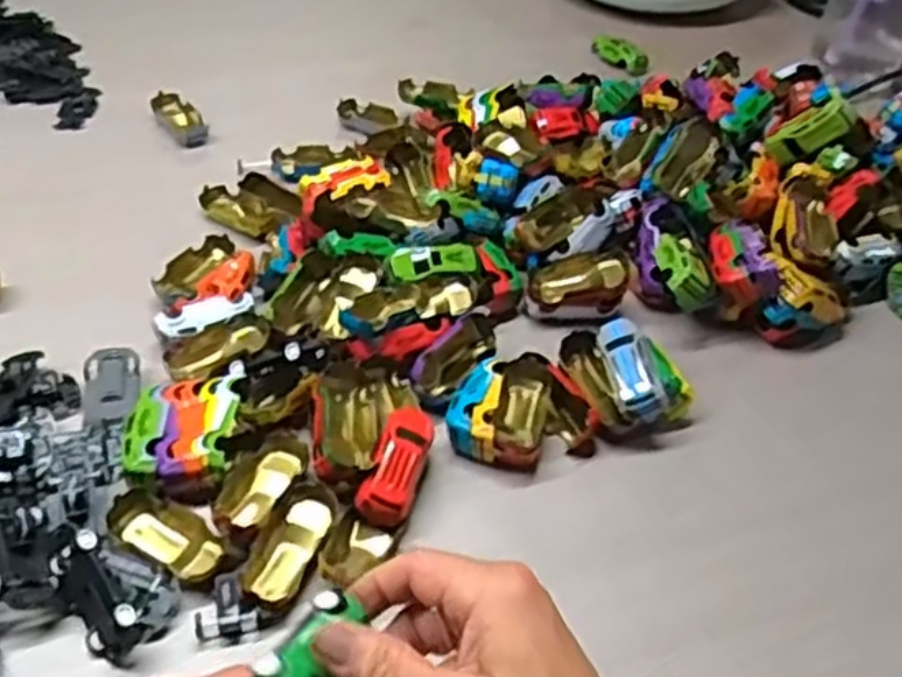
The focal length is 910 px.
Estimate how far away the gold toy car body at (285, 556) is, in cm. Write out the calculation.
Edges: (321, 485), (257, 605)
Physical size ≈ 6.8 cm
Size in pixels = √((321 - 257)² + (605 - 485)²) = 136 px
Depth = focal length × physical size / size in pixels = 910 × 6.8 / 136 = 45.5 cm
